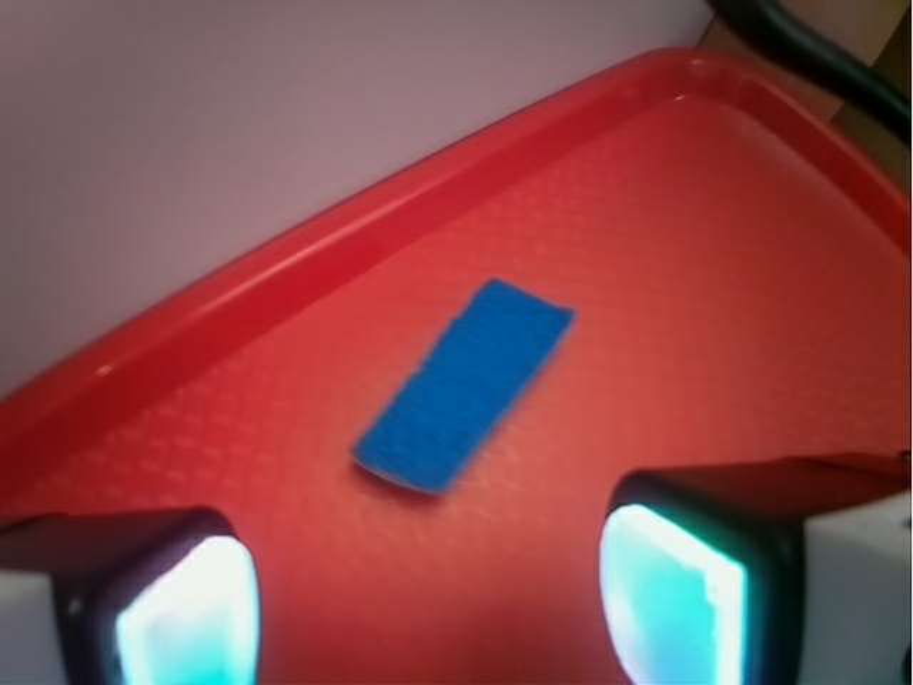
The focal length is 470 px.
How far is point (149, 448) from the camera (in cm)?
13.6
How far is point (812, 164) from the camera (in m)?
0.218
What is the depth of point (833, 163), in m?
0.212
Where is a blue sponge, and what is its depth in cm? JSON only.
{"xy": [495, 346], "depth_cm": 15.6}
